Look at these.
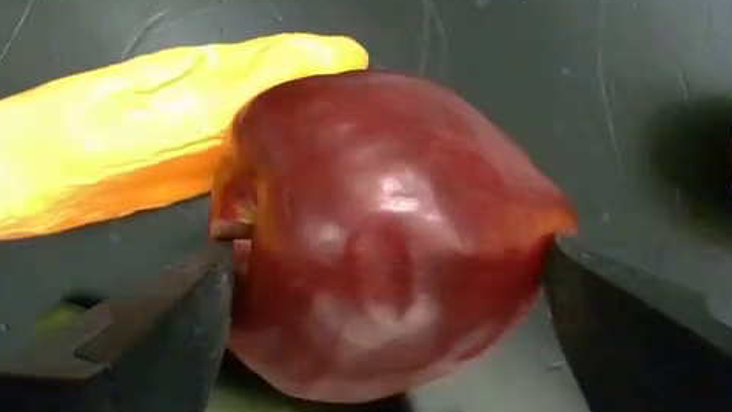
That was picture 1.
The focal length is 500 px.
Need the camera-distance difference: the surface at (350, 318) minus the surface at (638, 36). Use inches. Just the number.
-3

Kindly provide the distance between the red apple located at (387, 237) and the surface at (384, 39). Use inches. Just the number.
4

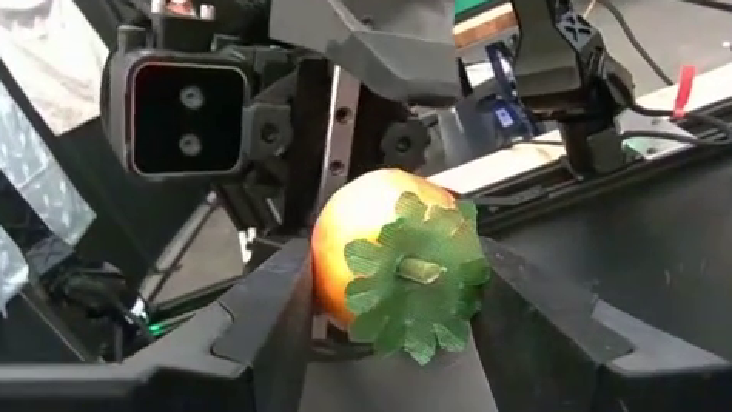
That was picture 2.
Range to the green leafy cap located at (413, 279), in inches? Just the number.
4

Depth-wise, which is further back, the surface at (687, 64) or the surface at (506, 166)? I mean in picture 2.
surface at (687, 64)

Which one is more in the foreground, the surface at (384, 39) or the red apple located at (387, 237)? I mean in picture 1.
red apple located at (387, 237)

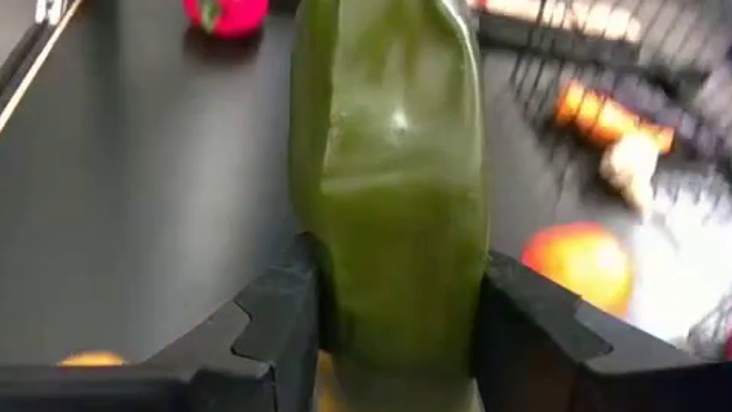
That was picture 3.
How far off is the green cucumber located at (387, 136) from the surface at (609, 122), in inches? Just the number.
20

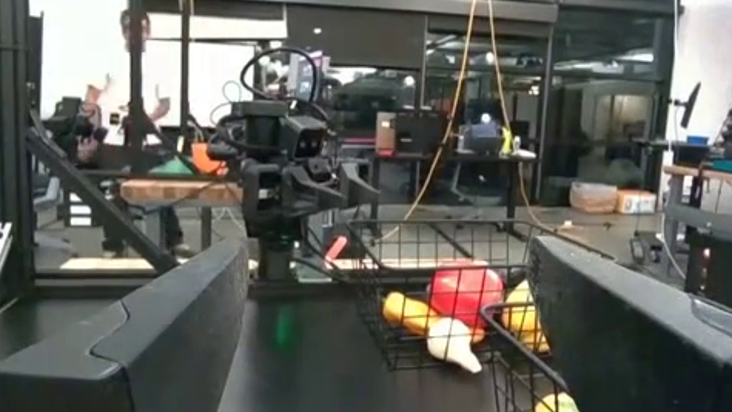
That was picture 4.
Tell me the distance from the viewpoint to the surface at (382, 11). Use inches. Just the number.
180

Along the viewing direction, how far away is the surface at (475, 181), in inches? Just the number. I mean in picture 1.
4

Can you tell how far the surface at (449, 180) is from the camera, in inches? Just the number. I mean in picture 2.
27

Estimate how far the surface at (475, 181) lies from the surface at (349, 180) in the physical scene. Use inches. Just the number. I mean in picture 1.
1

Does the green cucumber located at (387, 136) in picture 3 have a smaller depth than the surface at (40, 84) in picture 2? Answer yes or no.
Yes

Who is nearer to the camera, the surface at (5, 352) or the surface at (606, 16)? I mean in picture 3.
surface at (5, 352)

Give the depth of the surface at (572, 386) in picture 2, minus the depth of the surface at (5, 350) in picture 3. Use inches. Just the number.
-8

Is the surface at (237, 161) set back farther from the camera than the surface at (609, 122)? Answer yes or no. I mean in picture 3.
No

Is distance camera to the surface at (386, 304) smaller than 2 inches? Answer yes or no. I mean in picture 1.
No

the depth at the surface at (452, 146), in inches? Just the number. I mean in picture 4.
182

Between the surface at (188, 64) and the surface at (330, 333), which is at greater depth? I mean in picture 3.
surface at (188, 64)

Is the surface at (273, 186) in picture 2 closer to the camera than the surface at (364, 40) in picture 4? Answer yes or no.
Yes

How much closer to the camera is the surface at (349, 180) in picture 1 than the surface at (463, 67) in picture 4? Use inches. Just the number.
184

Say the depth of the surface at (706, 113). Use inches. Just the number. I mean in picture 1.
7

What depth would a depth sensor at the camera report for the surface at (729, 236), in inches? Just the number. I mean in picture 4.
115

